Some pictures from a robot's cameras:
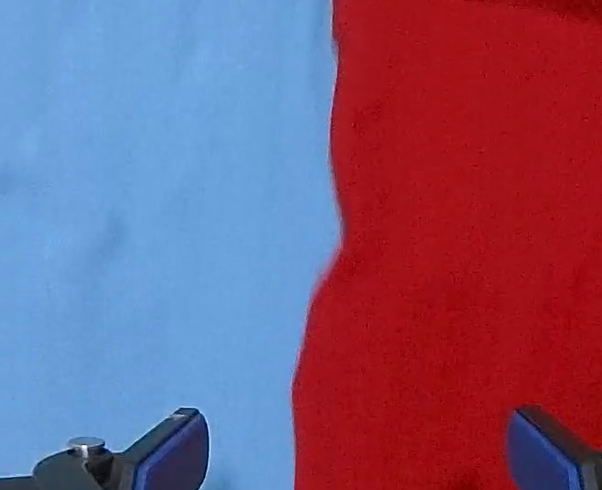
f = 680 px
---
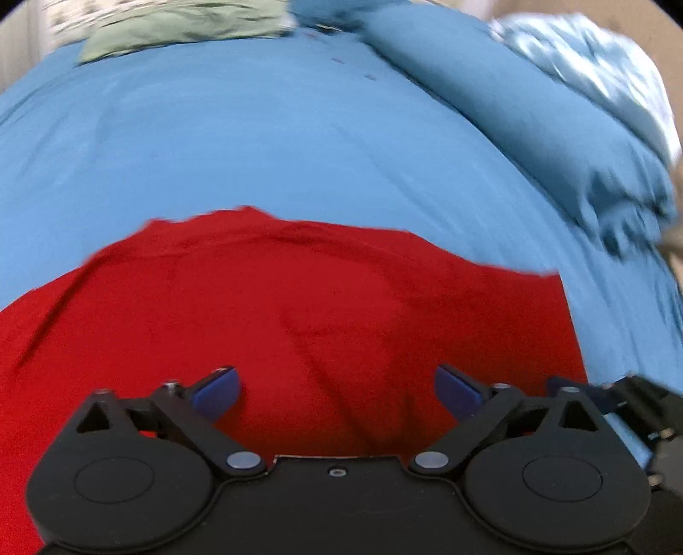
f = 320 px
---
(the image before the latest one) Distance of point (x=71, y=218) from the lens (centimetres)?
Roughly 25.1 centimetres.
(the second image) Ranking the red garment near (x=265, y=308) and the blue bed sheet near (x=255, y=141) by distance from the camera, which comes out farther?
The blue bed sheet.
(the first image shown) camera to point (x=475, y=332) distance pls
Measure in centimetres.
Roughly 22.6 centimetres.
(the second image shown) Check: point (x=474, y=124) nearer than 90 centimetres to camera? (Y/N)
Y.
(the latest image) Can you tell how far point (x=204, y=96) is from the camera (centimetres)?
Roughly 37.4 centimetres.
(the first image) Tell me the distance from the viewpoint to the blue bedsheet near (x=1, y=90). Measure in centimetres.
Roughly 27.8 centimetres.
